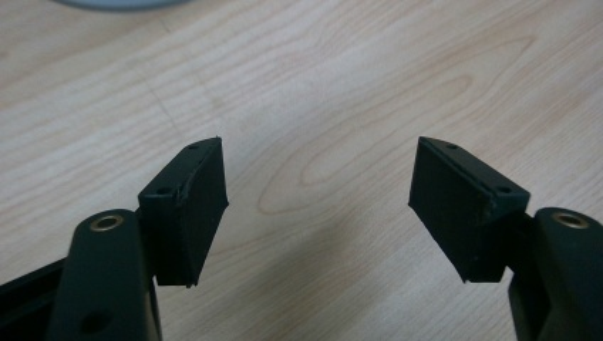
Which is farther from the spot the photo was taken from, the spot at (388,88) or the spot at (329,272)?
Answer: spot at (388,88)
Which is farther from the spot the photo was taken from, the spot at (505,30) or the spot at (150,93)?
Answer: spot at (505,30)
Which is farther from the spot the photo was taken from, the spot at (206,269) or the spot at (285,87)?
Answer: spot at (285,87)
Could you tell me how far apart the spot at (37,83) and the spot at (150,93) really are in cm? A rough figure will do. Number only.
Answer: 5
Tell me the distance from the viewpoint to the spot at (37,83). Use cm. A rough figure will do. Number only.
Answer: 14
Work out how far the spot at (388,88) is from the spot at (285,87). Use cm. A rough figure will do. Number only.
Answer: 5
